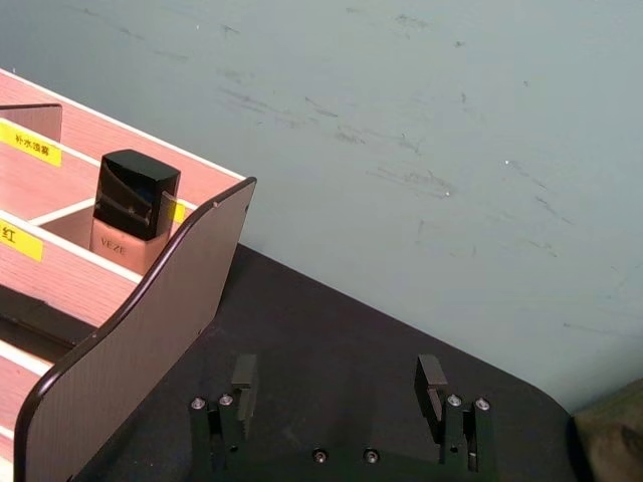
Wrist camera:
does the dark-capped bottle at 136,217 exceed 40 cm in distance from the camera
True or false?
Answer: False
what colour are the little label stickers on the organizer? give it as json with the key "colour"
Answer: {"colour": "yellow"}
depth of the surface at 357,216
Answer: Approx. 44.8 cm
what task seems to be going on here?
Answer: it looks like a gripper is putting a cosmetic bottle into a labelled organizer or taking it out.
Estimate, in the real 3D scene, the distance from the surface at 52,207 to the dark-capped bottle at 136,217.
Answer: Approx. 9.4 cm
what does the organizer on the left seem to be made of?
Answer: it looks like it's made of wood or wood-effect board.
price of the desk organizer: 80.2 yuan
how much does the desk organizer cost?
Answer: 80.2 yuan
